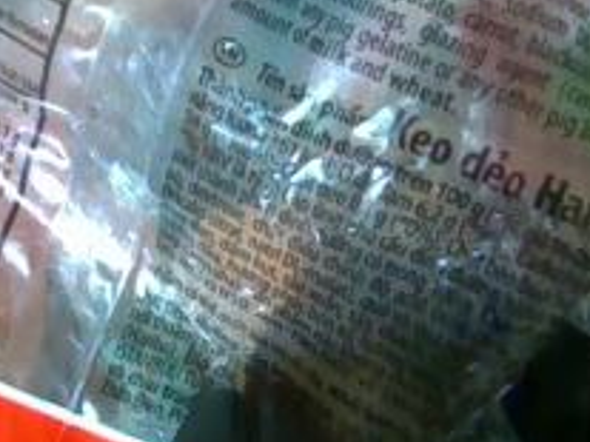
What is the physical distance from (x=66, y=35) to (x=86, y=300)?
0.086 feet

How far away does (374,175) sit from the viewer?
0.276 ft

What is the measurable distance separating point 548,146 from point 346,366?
2.8 cm

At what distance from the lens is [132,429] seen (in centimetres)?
9.1

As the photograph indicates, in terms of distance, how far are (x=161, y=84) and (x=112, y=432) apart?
3.4 cm

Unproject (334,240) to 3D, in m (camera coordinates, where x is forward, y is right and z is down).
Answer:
(0.085, 0.003, 0.002)

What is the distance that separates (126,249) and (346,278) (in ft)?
0.070

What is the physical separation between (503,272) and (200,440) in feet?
0.102

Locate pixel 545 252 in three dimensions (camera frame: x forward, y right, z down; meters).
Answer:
(0.088, 0.023, 0.003)

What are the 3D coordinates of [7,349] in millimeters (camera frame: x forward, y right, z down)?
(92, -29, 13)

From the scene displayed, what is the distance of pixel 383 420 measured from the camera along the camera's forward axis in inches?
3.51

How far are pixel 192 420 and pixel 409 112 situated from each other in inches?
1.36

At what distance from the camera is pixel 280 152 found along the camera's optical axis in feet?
0.277

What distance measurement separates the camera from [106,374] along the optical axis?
0.091 m

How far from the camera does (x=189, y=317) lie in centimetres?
8.8

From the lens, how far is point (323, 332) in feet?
0.284

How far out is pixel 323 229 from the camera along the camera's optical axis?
0.085 m

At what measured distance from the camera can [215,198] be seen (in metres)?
0.087
